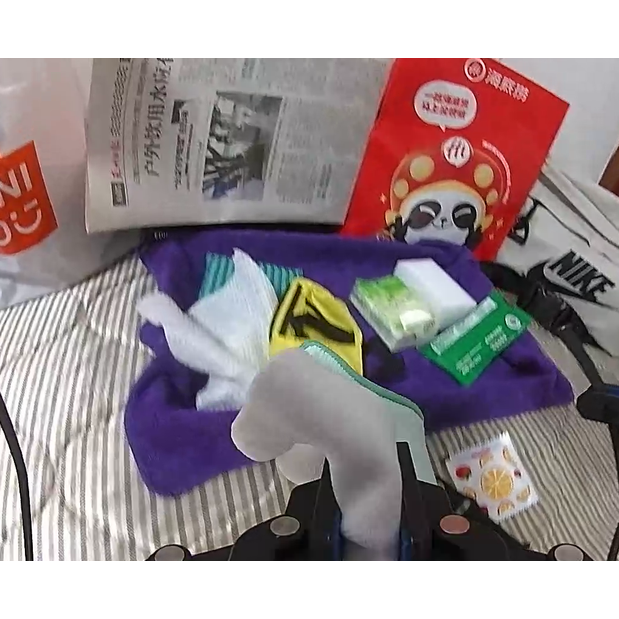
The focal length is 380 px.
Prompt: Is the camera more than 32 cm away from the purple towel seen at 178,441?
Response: No.

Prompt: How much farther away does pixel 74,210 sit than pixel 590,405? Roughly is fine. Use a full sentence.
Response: How much farther pixel 74,210 is than pixel 590,405 from the camera: 8 cm.

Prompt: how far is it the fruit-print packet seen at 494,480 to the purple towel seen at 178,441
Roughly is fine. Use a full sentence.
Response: The distance separating the fruit-print packet seen at 494,480 and the purple towel seen at 178,441 is roughly 22 cm.

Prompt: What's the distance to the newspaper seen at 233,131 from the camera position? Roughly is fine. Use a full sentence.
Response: The depth at the newspaper seen at 233,131 is 31 cm.

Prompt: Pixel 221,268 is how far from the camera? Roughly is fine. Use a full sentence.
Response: Along the camera's viewing axis, pixel 221,268 is 33 cm out.

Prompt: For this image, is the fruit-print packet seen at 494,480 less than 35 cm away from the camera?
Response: Yes.

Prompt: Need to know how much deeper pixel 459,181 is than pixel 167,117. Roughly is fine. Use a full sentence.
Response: The offset in depth of pixel 459,181 relative to pixel 167,117 is 10 cm.

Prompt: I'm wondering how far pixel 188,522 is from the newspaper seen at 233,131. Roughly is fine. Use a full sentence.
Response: distance from the newspaper seen at 233,131 to pixel 188,522 is roughly 31 cm

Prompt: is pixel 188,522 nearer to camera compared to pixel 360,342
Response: Yes.

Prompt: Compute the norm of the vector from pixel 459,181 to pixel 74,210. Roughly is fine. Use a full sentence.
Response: The straight-line distance between pixel 459,181 and pixel 74,210 is 39 cm.

